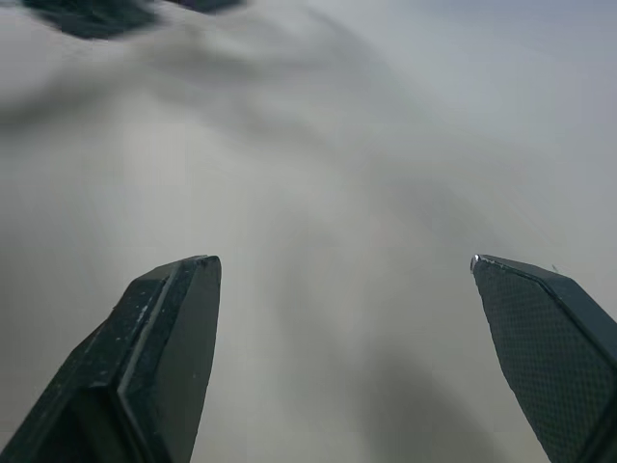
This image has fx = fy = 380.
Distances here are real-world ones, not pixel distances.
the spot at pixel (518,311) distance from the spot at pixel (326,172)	10 centimetres.
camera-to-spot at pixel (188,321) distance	7 centimetres.
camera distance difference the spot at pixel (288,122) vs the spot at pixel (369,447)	10 centimetres.
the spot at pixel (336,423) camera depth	10 centimetres.
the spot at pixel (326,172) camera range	17 centimetres.
